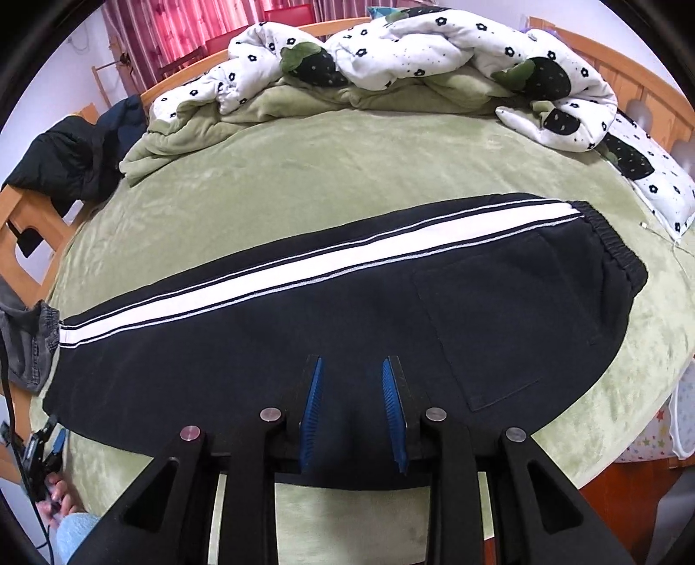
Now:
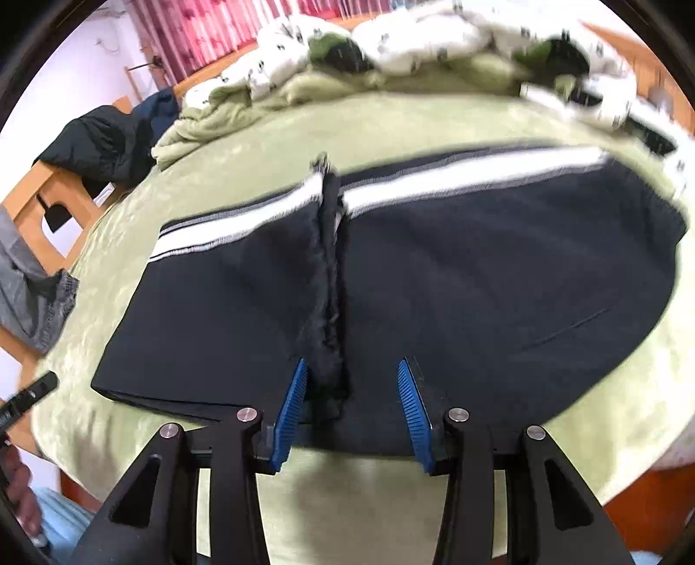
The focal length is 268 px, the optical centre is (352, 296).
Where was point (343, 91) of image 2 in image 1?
[315, 107]
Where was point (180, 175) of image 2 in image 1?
[151, 198]
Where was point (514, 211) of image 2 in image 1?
[479, 278]
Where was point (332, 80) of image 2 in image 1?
[304, 95]
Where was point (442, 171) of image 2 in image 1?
[415, 234]
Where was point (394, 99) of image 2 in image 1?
[367, 120]
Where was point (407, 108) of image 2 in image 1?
[380, 134]
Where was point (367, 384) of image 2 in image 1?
[355, 441]
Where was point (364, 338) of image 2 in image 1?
[350, 405]
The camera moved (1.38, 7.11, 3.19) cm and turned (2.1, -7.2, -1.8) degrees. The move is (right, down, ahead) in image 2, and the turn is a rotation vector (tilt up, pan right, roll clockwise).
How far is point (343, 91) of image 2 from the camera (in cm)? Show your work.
Same point in image 1: (315, 107)
Lens distortion: too large to triangulate
Estimated depth ≈ 55.0 cm
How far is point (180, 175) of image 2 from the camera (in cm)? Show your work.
Same point in image 1: (151, 198)
Lens distortion: too large to triangulate
Estimated depth ≈ 54.4 cm
